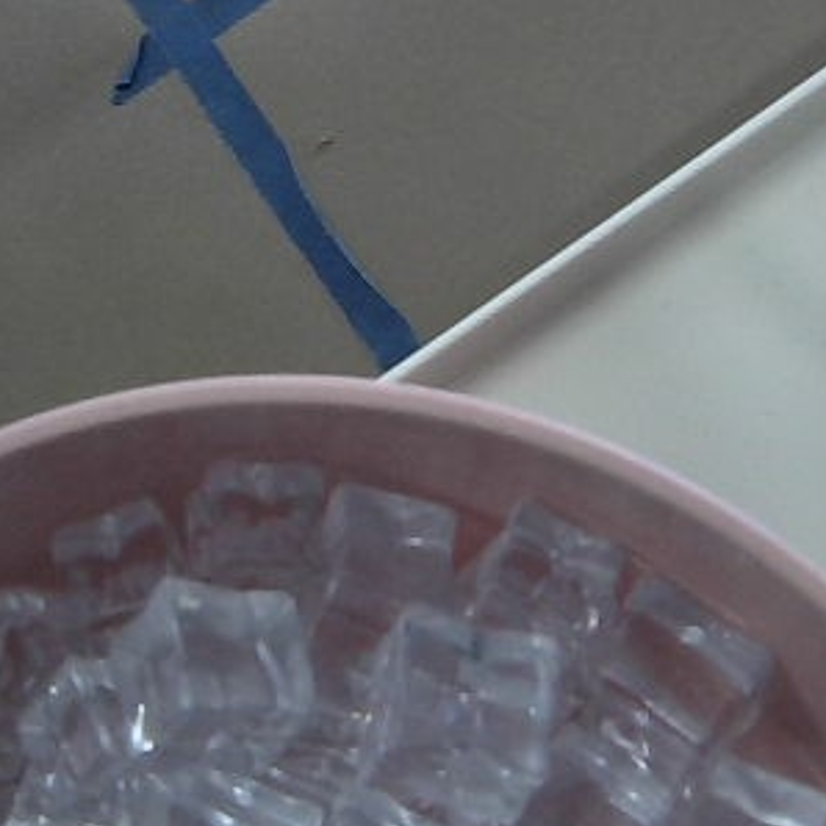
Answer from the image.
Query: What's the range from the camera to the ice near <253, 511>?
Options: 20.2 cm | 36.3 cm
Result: 20.2 cm
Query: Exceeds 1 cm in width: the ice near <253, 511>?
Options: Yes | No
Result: Yes
